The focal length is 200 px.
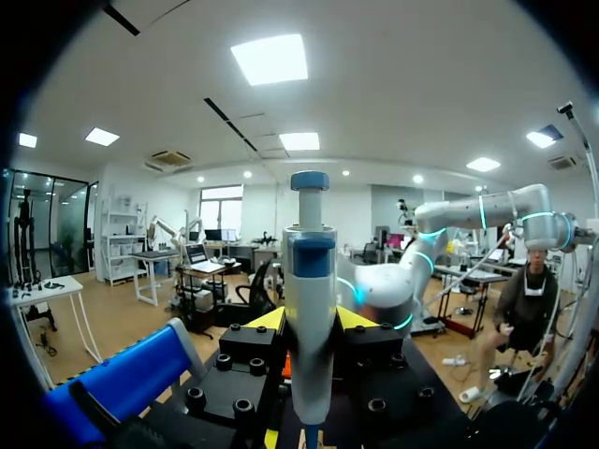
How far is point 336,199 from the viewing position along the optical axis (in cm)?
533.1

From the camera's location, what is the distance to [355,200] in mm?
5328

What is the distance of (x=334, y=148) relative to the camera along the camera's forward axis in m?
3.31

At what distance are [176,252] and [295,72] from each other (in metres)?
3.07

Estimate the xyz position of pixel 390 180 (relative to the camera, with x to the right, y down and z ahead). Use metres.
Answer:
(2.137, -1.424, 4.797)

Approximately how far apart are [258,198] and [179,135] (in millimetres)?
3308

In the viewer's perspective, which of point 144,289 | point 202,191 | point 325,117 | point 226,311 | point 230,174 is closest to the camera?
point 226,311

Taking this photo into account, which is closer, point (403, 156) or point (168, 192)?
point (403, 156)

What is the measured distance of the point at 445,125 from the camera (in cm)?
196.0

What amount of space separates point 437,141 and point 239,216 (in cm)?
523.1

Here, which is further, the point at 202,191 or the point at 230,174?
the point at 202,191

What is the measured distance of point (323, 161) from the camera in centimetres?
373.4

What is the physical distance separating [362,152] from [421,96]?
6.335 feet

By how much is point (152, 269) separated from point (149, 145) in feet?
6.92

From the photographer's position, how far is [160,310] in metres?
2.08

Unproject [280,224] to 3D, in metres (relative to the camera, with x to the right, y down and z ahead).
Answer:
(-0.797, -0.250, 5.404)

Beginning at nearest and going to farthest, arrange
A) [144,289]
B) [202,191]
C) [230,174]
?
1. [144,289]
2. [230,174]
3. [202,191]

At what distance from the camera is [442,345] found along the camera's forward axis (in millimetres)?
1519

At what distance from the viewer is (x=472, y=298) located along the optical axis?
8.840ft

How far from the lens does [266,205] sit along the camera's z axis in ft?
18.00

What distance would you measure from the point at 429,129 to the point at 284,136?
2175 millimetres

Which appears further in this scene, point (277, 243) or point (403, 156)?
point (277, 243)

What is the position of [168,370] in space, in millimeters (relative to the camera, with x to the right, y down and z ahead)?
(-182, 177, 160)
